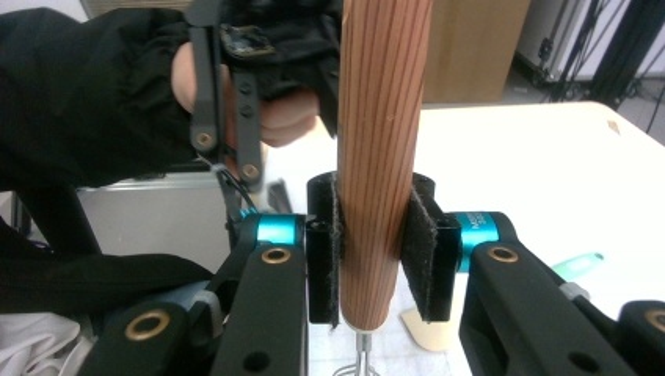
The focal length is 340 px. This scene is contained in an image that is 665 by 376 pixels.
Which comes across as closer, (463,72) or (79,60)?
(79,60)

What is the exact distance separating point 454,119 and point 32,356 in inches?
22.89

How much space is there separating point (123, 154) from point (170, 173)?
136.8cm

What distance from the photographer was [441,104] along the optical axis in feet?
6.245

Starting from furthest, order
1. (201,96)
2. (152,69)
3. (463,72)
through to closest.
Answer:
(463,72), (152,69), (201,96)

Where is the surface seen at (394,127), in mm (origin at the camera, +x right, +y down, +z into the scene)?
(13, -12, 71)

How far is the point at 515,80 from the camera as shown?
2082 mm

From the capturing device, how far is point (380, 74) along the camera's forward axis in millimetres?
67

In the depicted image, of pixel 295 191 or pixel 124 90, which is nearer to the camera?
pixel 124 90

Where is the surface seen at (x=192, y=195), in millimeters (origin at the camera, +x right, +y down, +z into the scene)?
(-587, 34, 1417)

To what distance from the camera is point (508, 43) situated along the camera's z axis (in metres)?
1.693

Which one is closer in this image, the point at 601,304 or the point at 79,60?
the point at 79,60

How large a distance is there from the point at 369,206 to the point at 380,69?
0.030 m

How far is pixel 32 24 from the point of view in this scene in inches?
10.28

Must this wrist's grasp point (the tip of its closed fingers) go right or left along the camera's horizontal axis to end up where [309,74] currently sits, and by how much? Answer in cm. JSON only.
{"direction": "left", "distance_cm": 2.0}

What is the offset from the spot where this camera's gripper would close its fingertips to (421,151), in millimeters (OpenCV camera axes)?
(114, -56, 363)

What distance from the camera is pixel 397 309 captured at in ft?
0.971

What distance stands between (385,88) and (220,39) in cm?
11.6

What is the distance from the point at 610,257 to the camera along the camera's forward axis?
32.9cm

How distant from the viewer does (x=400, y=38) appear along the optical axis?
65 millimetres

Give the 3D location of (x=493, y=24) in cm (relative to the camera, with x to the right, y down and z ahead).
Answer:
(77.2, -78.5, 163.3)

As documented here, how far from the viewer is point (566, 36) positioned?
5.570 feet

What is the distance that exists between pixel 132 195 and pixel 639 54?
1.904 metres

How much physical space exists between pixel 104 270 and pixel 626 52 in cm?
147.1

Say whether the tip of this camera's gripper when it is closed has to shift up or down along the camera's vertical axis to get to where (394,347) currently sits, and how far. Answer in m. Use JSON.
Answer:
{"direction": "down", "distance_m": 0.122}

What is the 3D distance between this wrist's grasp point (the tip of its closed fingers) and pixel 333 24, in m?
0.103

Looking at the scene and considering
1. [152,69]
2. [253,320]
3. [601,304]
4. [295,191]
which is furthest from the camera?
[295,191]
